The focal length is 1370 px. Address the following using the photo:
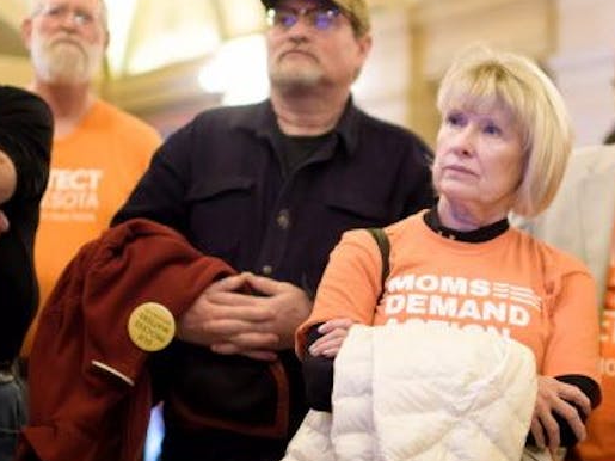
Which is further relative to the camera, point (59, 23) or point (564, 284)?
point (59, 23)

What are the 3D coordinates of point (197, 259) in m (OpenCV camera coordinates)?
(-0.20, 0.05, 2.58)

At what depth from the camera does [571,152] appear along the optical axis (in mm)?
2569

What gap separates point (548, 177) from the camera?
232 cm

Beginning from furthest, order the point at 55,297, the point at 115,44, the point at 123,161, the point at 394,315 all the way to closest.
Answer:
the point at 115,44, the point at 123,161, the point at 55,297, the point at 394,315

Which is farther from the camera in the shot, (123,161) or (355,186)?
(123,161)

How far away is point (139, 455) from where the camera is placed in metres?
2.73

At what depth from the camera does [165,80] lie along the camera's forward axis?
596 inches

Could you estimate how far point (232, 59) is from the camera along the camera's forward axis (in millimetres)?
12503

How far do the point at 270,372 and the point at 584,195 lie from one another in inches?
36.6

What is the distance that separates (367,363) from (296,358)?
1.83 feet

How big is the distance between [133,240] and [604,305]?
1046mm

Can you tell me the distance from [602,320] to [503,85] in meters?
0.83

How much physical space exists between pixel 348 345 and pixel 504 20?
8853 millimetres

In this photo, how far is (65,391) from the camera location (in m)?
2.57

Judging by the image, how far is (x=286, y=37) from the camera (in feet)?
9.11

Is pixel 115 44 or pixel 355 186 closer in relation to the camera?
pixel 355 186

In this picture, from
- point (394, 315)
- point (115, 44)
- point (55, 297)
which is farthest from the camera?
point (115, 44)

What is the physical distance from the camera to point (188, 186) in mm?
2812

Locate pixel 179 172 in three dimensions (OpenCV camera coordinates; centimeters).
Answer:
(-25, -12, 282)

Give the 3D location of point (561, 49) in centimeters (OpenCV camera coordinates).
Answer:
(187, -134, 995)

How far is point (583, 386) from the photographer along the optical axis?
84.7 inches

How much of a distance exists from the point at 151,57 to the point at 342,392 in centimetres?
1404
